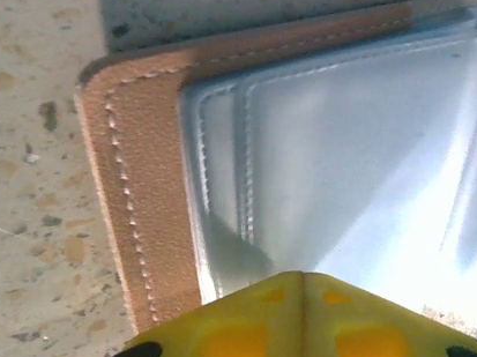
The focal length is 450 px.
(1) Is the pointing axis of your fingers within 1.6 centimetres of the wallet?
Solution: no
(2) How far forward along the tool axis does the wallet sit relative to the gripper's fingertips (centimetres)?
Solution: around 1.1 centimetres
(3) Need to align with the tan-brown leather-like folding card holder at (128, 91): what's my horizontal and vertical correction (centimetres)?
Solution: left by 2.3 centimetres, up by 5.1 centimetres
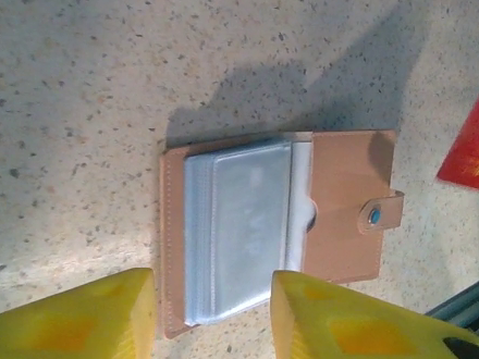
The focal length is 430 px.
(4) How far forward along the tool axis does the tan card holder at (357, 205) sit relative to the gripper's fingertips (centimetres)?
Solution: around 15.7 centimetres
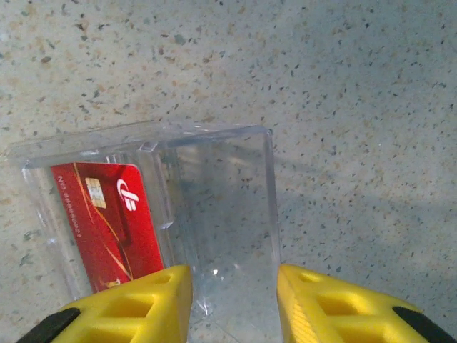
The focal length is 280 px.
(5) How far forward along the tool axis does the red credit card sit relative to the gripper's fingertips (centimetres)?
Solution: around 1.1 centimetres
